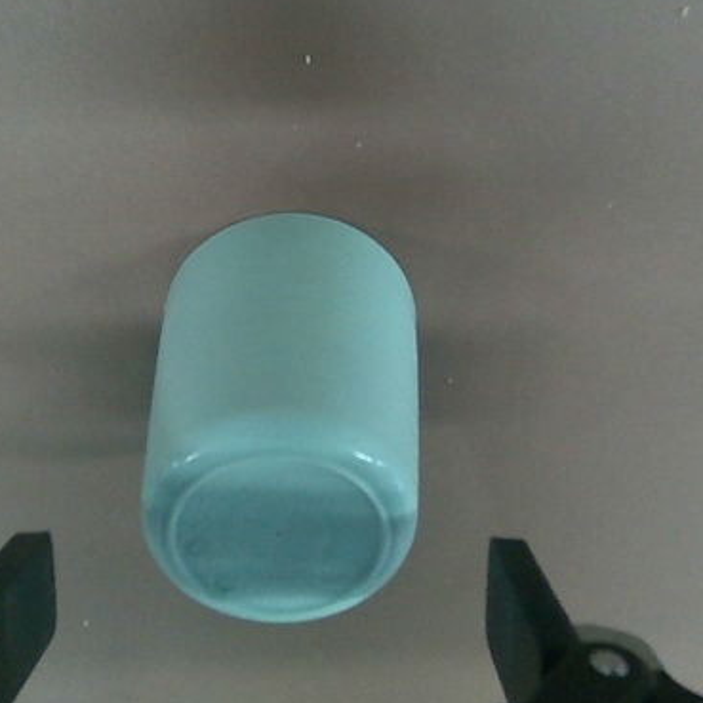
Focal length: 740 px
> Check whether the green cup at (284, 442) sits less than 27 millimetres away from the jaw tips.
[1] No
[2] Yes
1
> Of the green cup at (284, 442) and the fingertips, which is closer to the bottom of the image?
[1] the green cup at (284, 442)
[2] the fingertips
2
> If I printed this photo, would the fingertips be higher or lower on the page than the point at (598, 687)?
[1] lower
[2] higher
2
